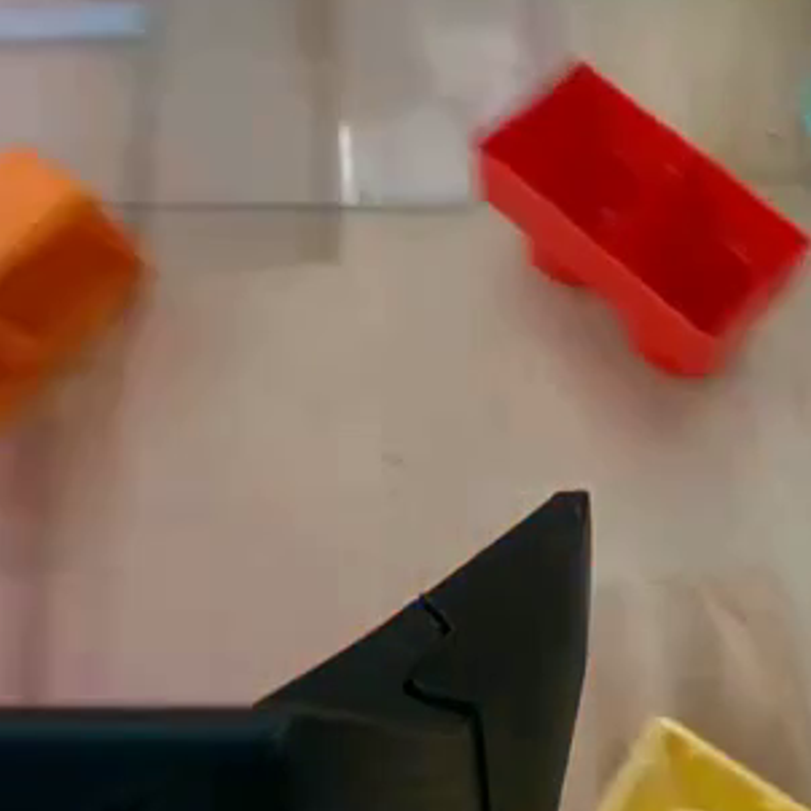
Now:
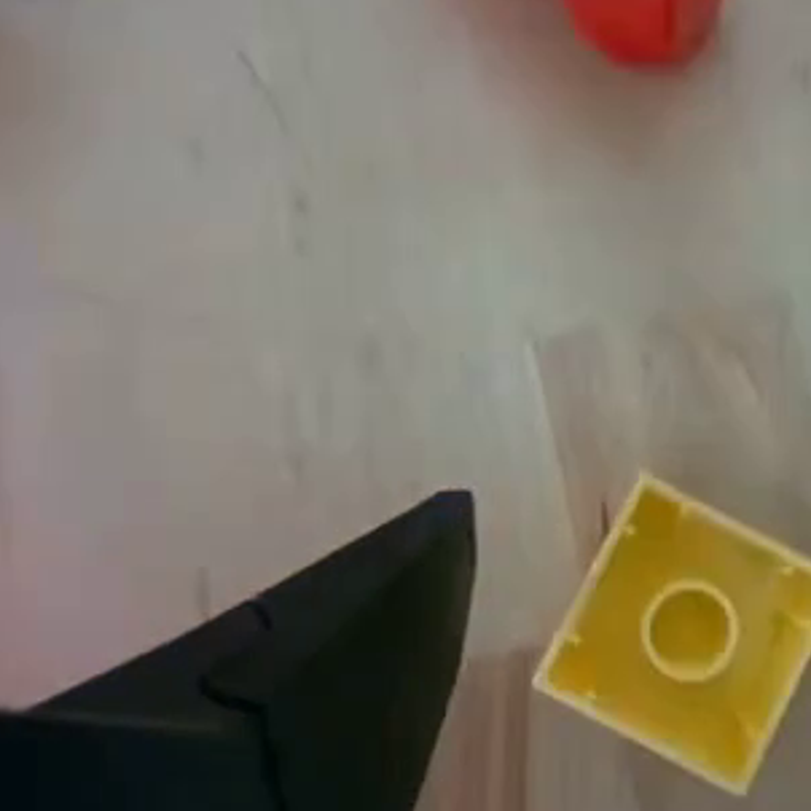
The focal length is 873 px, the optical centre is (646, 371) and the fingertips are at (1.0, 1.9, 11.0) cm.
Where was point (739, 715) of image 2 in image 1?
out of view
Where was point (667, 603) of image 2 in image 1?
out of view
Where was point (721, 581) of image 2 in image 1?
out of view
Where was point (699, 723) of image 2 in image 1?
out of view
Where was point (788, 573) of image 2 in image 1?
out of view
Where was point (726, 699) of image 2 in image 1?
out of view
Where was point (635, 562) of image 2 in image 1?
[647, 790]
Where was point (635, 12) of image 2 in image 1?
[682, 349]
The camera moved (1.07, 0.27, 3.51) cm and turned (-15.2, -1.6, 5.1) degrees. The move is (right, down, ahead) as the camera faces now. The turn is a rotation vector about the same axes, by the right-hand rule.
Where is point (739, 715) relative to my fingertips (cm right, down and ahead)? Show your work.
Match in image 1: out of view, so can't triangulate
Depth ≈ 11.6 cm
Right of the camera = (x − centre x) × depth ÷ focal length = (739 − 646) × 11.6 ÷ 873 = 1.2 cm
Down from the camera = (y − centre y) × depth ÷ focal length = (715 − 371) × 11.6 ÷ 873 = 4.6 cm
Offset = (right, down, depth) − fingertips = (1.2, 4.6, 11.6) − (1.0, 1.9, 11.0) = (0.2, 2.7, 0.6) cm
Is that point where the fingertips would close? no
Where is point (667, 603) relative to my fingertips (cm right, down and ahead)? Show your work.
Match in image 1: out of view, so can't triangulate
Depth ≈ 12.0 cm
Right of the camera = (x − centre x) × depth ÷ focal length = (667 − 646) × 12.0 ÷ 873 = 0.3 cm
Down from the camera = (y − centre y) × depth ÷ focal length = (603 − 371) × 12.0 ÷ 873 = 3.2 cm
Offset = (right, down, depth) − fingertips = (0.3, 3.2, 12.0) − (1.0, 1.9, 11.0) = (-0.7, 1.3, 1.0) cm
Is that point where the fingertips would close? maybe
